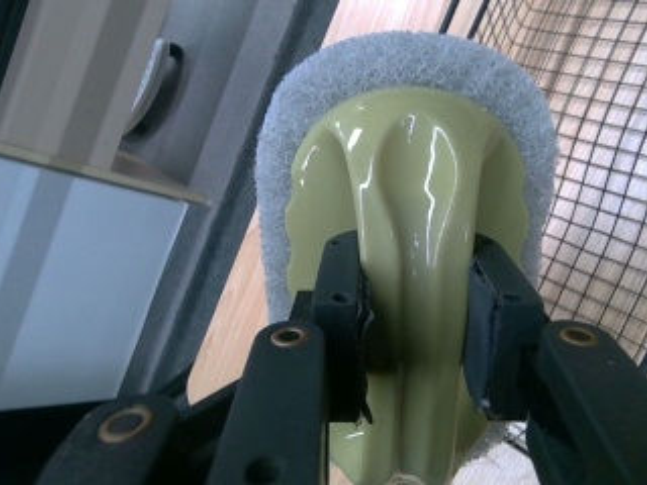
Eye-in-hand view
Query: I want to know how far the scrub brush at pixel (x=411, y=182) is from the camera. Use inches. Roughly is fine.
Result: about 3 inches
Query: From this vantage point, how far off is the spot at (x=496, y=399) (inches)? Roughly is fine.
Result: about 3 inches
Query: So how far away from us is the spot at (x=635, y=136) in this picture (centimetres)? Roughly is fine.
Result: about 25 centimetres
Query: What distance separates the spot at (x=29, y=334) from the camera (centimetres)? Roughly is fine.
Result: about 123 centimetres
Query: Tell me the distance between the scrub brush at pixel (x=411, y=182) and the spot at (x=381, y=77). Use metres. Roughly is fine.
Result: about 0.03 metres
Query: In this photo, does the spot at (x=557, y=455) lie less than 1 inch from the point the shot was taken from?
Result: no
